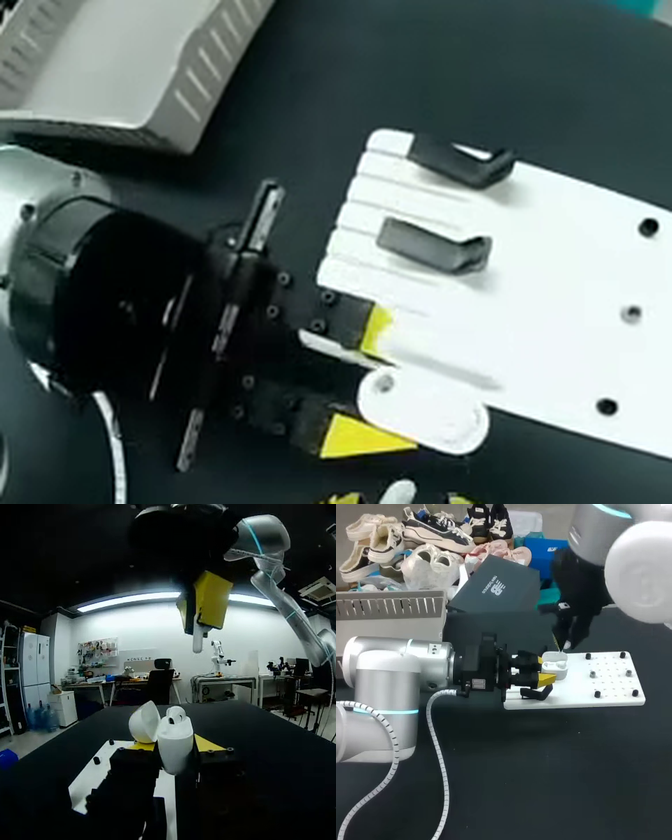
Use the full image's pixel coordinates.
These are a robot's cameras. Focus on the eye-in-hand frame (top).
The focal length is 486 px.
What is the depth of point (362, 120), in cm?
33.8
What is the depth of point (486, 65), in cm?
33.4
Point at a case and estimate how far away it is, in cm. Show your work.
Pixel: (436, 415)
Endpoints: (360, 389), (485, 428)
Size in the image = √((485 − 360)² + (428 − 389)²) = 131 px
Physical size ≈ 4.9 cm
Distance from the camera = focal length × physical size ÷ size in the image = 486 × 4.9 ÷ 131 = 18.2 cm
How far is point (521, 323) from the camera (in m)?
0.295
